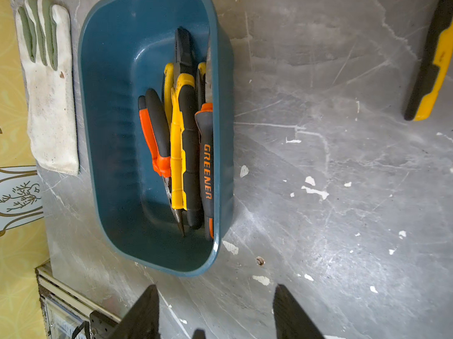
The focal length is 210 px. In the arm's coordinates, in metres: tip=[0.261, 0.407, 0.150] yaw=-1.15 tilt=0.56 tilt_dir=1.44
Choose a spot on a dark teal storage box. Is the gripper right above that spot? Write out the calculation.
Dark teal storage box: pixel (108, 127)
Going straight down, the gripper lands at: (212, 296)
Offset right in the picture ≈ -0.190 m
Offset up in the picture ≈ 0.077 m
Picture right, in the arm's axes = (cos(yaw), sin(yaw)) = (cos(-1.15), sin(-1.15)) = (0.408, -0.913)
Picture up, in the arm's axes = (-sin(yaw), cos(yaw)) = (0.913, 0.408)
Move = offset right * picture right + offset up * picture up = -0.190 * (0.408, -0.913) + 0.077 * (0.913, 0.408) = (-0.007, 0.205) m
Goal = tip + move = (0.261, 0.407) + (-0.007, 0.205) = (0.254, 0.612) m
Distance to move = sqrt((-0.007)^2 + 0.205^2) = 0.205 m
Lined up (within 0.02 m)? 0.205 >= 0.02, so no
